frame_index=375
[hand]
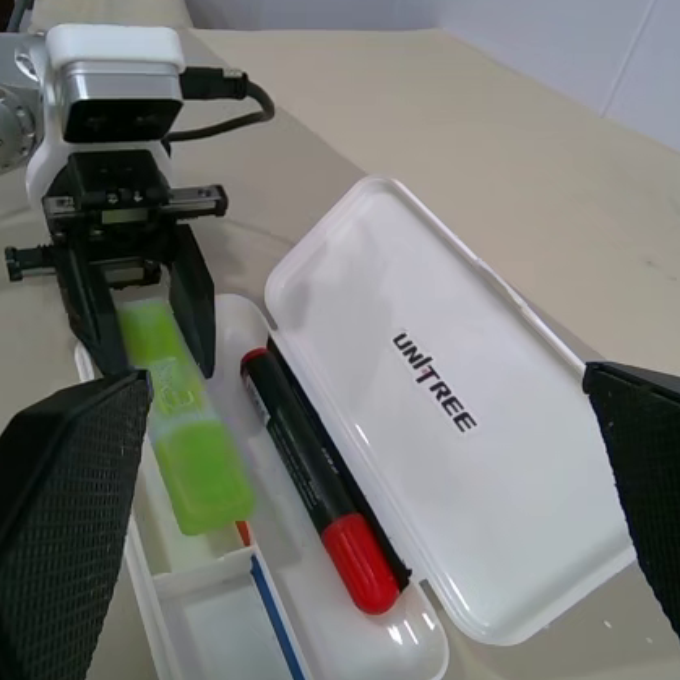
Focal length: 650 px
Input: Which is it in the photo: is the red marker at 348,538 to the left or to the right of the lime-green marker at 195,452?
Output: Right
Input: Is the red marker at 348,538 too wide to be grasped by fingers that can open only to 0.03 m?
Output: No
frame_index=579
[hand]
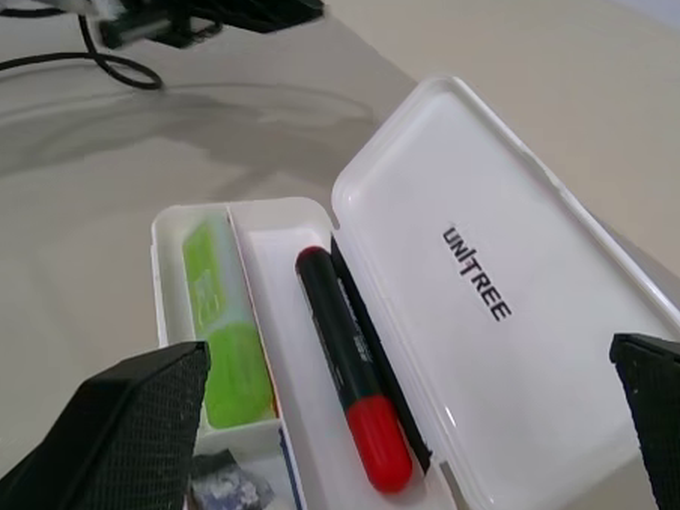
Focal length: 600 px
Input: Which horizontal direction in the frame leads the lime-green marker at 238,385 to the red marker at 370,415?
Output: Right
